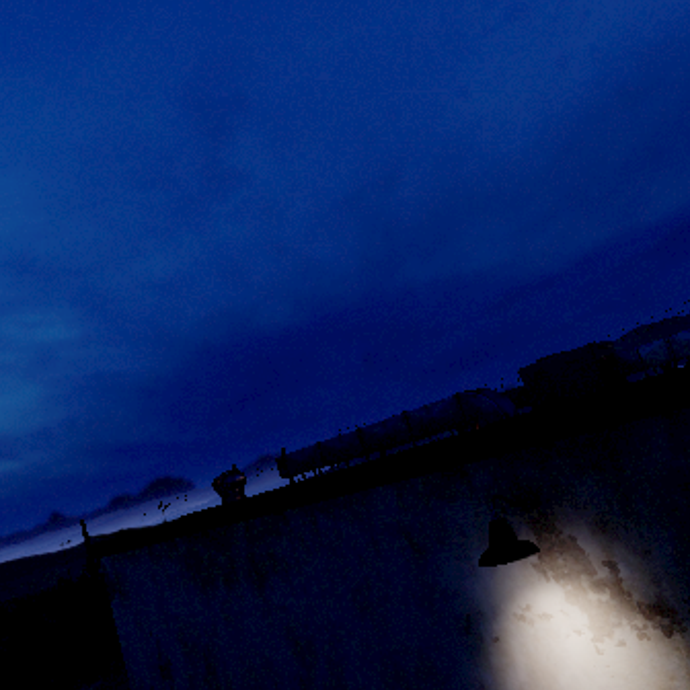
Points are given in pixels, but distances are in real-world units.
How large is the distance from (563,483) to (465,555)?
46.5 inches

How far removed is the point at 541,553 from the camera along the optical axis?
5.22 m

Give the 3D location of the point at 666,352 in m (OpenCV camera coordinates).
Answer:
(5.22, 0.15, 11.05)

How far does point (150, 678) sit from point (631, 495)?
815 centimetres

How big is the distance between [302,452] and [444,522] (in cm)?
595

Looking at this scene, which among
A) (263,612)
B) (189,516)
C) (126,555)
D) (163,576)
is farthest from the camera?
(126,555)

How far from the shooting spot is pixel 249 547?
7.78 metres

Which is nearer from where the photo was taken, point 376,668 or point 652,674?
point 652,674

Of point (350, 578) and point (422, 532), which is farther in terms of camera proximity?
point (350, 578)

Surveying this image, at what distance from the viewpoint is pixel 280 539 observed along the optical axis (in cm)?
738

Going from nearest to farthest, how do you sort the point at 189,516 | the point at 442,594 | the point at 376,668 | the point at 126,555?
1. the point at 442,594
2. the point at 376,668
3. the point at 189,516
4. the point at 126,555

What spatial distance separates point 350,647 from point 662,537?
11.6 ft

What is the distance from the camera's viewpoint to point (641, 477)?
184 inches

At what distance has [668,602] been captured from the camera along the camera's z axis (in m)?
4.60

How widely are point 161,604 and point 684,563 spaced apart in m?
7.31

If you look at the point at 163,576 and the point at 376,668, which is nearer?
the point at 376,668

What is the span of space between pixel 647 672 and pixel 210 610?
556 centimetres

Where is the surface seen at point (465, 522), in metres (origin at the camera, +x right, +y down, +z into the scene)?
(1.03, 1.55, 5.68)

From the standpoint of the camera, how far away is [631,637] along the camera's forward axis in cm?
479

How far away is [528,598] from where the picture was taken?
5318 mm

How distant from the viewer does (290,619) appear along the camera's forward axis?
7362mm

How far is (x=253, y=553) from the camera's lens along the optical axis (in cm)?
774

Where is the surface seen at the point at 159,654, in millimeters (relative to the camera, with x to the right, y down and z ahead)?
(-2783, 4638, 9484)
